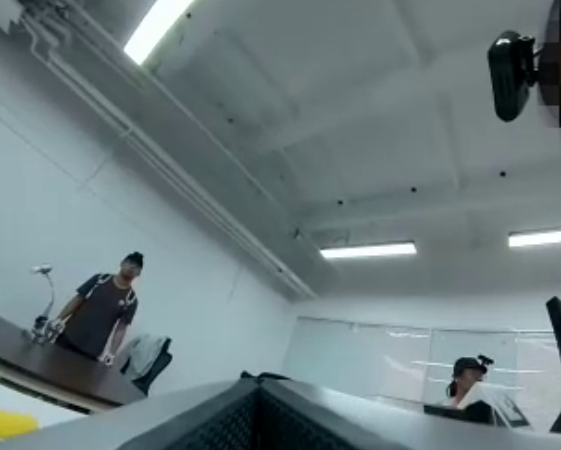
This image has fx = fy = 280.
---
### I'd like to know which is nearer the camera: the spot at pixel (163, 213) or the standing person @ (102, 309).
The standing person @ (102, 309)

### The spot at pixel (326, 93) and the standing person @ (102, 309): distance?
~307 cm

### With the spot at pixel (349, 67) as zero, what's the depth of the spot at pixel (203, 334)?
~105 cm

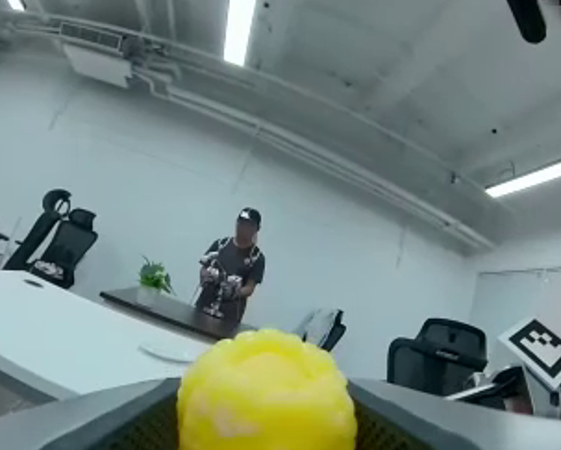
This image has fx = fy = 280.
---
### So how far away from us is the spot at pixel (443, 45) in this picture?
~244 cm

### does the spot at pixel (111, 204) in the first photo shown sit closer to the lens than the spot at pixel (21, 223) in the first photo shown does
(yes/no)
No

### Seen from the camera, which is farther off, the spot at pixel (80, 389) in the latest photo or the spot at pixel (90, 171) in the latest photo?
The spot at pixel (90, 171) in the latest photo

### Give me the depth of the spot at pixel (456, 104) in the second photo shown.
~306 cm

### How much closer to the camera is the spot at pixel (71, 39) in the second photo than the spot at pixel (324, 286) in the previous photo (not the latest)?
237 cm

